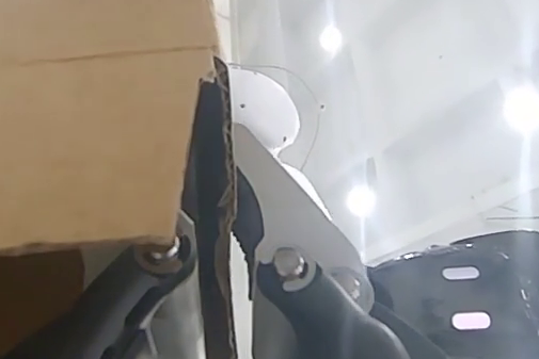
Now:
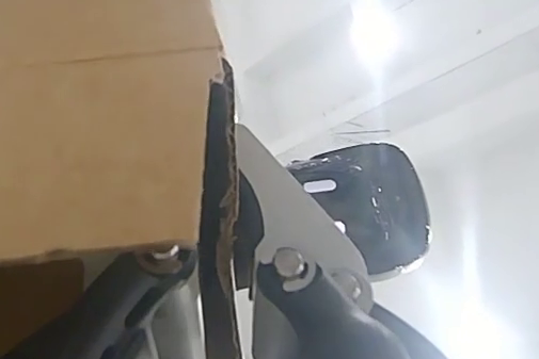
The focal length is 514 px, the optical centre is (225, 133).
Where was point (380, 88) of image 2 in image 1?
[536, 169]
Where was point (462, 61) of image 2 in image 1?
out of view
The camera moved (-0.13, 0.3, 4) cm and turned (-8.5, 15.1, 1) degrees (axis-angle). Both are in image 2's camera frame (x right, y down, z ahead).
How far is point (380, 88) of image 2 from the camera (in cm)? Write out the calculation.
Match in image 1: (536, 169)
Lens distortion: too large to triangulate
Estimated depth ≈ 470.3 cm
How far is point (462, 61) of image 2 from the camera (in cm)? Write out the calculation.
Match in image 1: out of view, so can't triangulate
Estimated depth ≈ 434.9 cm
